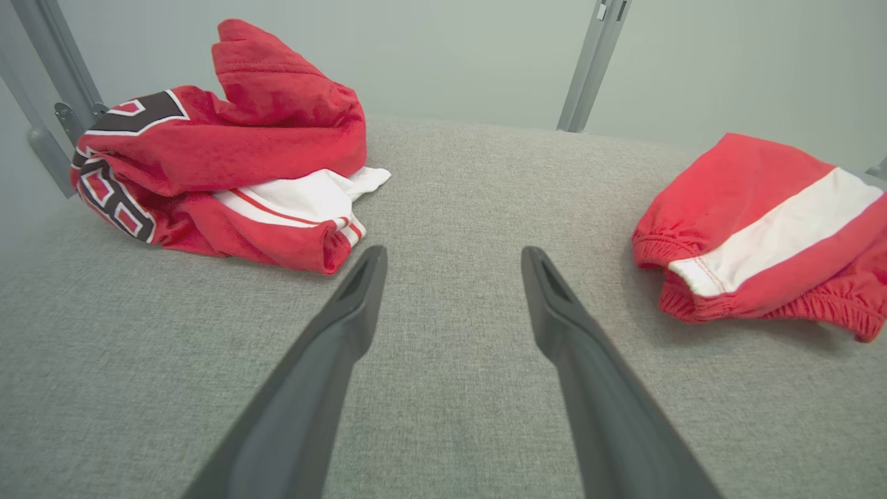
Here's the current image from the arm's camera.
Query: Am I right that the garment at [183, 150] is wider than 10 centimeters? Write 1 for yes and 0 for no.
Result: 1
